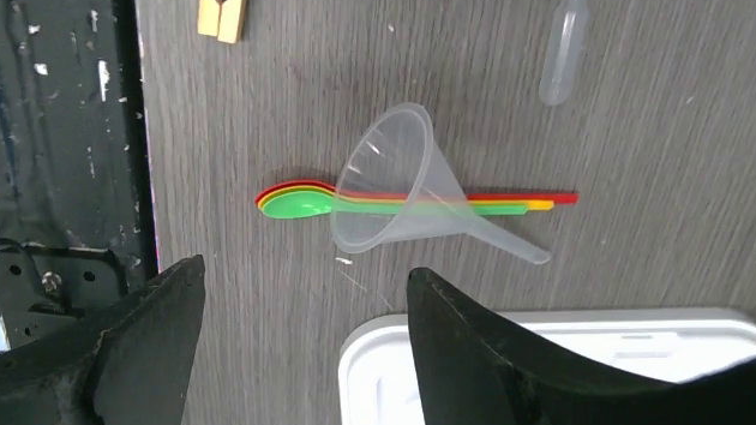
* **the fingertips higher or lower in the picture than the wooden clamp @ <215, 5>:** Lower.
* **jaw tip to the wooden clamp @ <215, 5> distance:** 0.12m.
